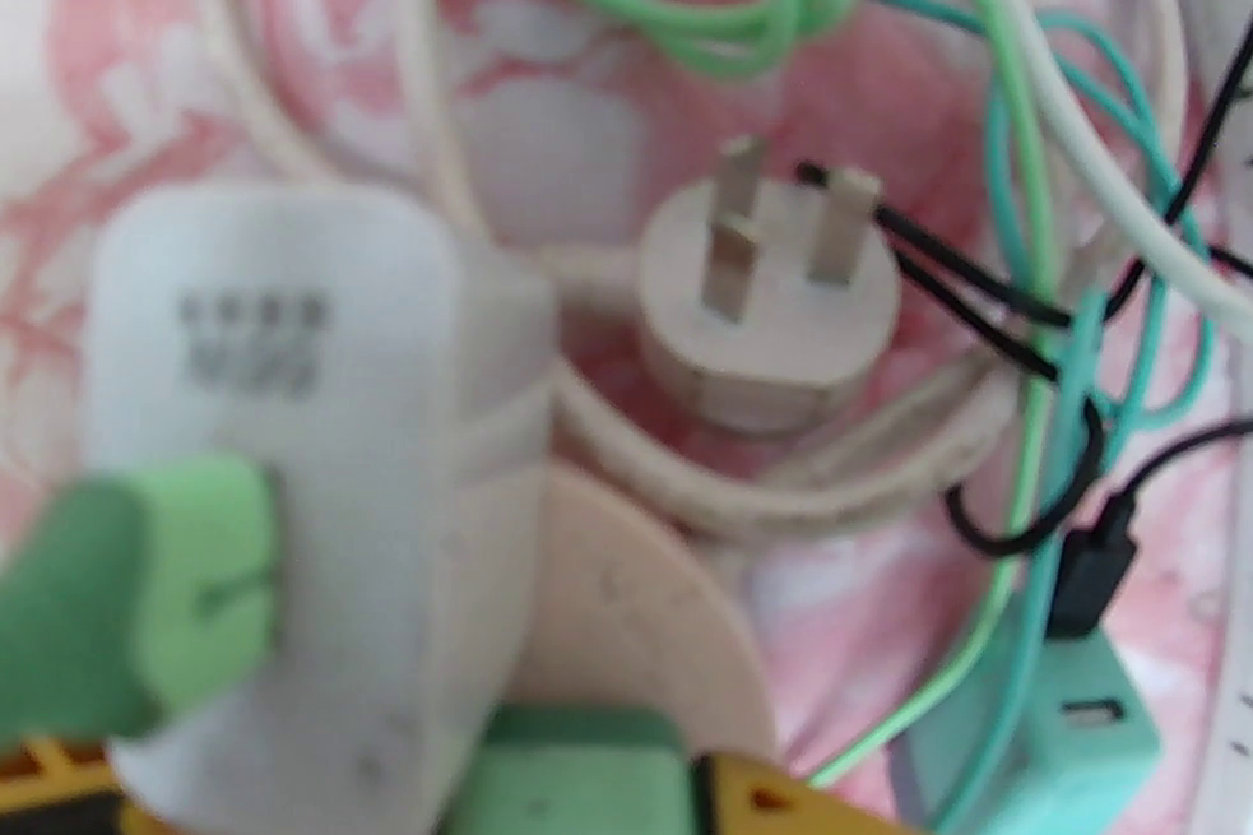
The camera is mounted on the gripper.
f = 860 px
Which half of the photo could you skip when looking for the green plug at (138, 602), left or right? right
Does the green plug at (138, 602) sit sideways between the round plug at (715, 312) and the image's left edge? yes
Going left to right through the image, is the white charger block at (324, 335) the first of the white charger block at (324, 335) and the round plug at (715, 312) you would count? yes
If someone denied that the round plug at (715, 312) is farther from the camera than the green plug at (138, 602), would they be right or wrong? wrong
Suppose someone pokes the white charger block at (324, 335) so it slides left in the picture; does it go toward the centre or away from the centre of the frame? away from the centre
